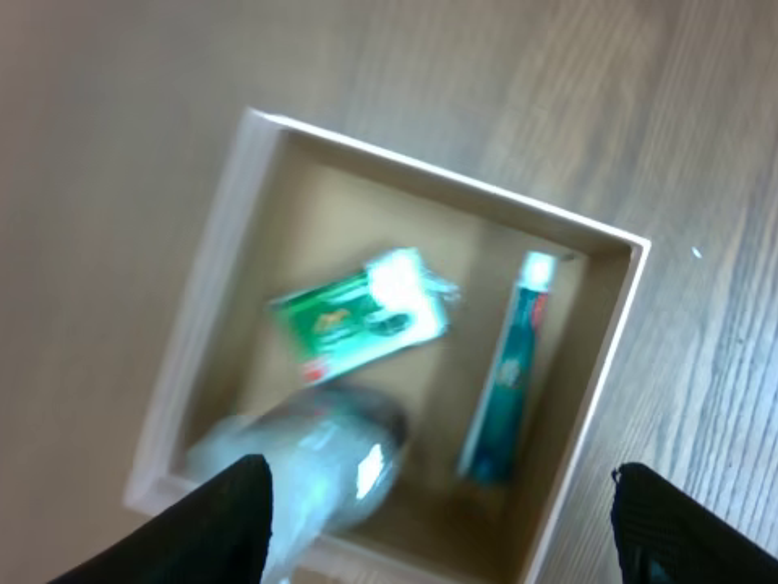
Estimate how much forward motion is left before the fingertips come level with the toothpaste tube at pixel 493,438. Answer: Approximately 7.5 inches.
is the toothpaste tube at pixel 493,438 on the gripper's right side
Yes or no? Answer: Yes.
